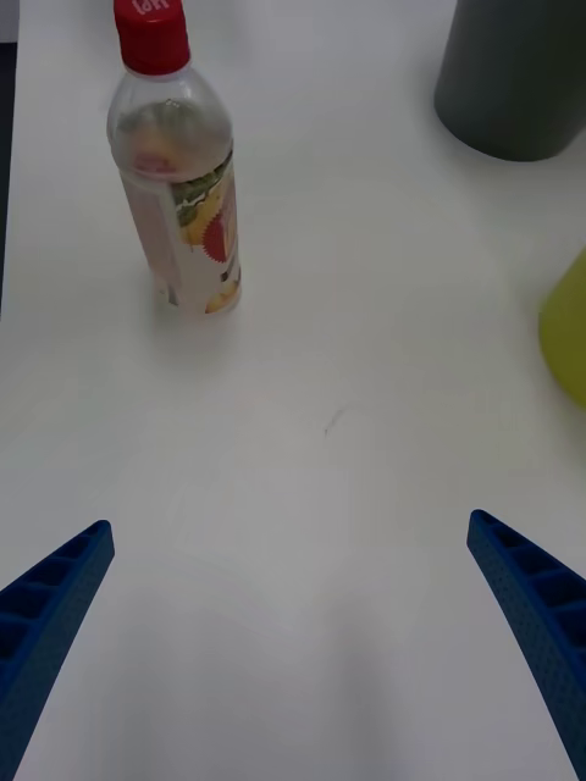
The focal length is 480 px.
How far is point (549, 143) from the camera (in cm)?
46.1
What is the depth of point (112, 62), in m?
0.50
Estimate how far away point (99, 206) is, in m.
0.42
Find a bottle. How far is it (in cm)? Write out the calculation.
Position in the image: (178, 170)
Endpoints: (114, 160), (232, 153)
Size in the image = √((232 − 114)² + (160 − 153)²) = 118 px
Actual size ≈ 6.3 cm
Distance = focal length × actual size ÷ size in the image = 480 × 6.3 ÷ 118 = 25.6 cm
